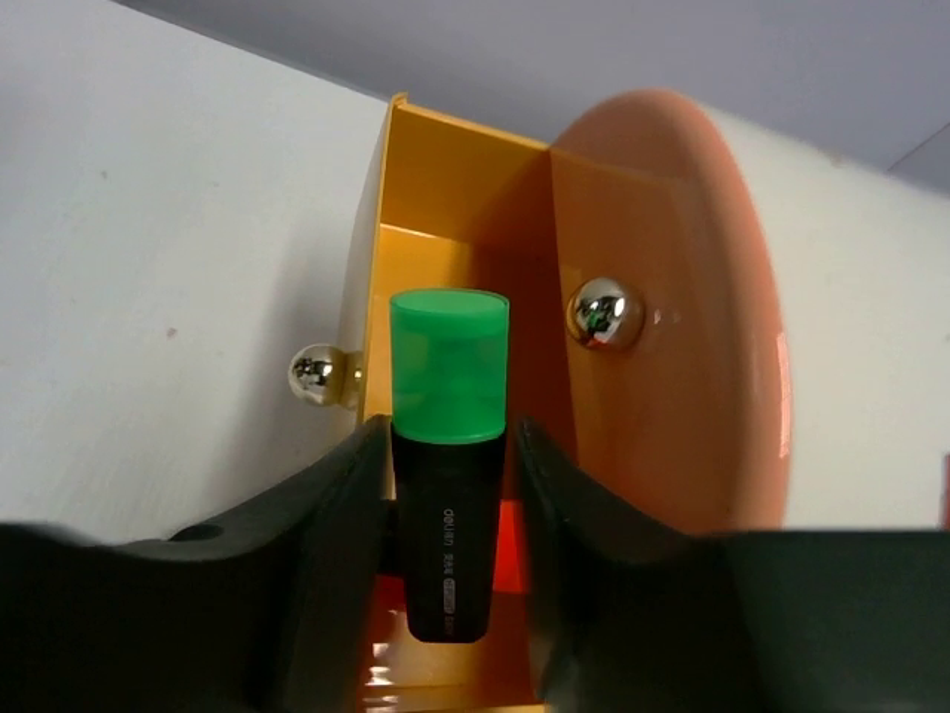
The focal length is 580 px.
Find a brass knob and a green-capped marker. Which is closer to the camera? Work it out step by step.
Brass knob: pixel (324, 375), depth: about 20.5 cm
Green-capped marker: pixel (450, 333), depth: about 12.2 cm
Comparison: 12.2 < 20.5
Answer: green-capped marker
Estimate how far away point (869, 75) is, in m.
0.462
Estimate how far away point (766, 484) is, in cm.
12.2
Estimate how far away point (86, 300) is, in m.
0.329
